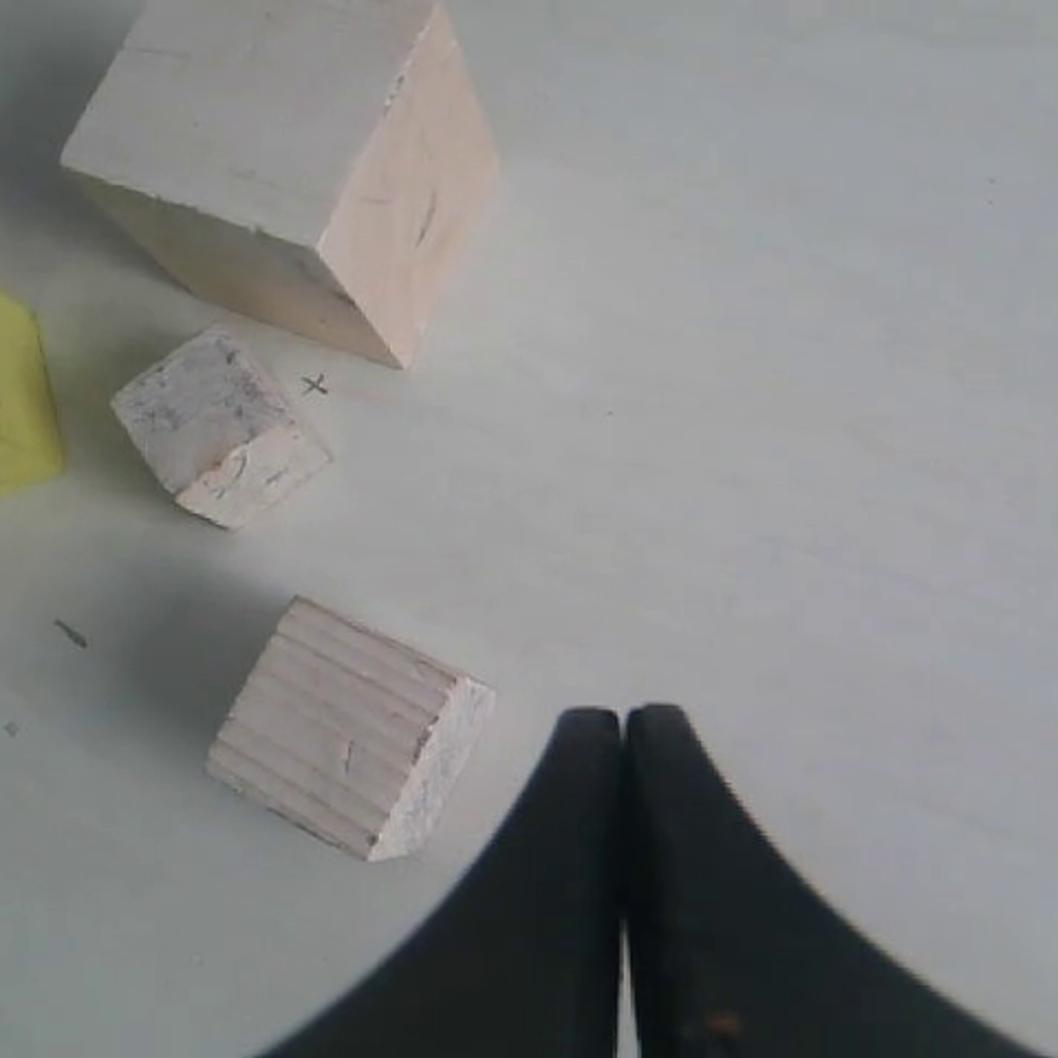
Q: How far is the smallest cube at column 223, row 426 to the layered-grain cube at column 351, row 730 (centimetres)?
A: About 9.6 centimetres, straight-line.
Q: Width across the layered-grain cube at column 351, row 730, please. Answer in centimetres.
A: Probably around 6.4 centimetres.
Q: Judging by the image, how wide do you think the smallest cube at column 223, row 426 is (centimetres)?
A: Around 4.2 centimetres, I'd say.
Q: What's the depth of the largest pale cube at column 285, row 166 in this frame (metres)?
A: Around 0.280 metres.
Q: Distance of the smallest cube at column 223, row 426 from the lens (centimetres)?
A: The camera is 30.7 centimetres from the smallest cube at column 223, row 426.
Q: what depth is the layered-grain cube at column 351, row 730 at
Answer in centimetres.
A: Somewhere near 27.2 centimetres.
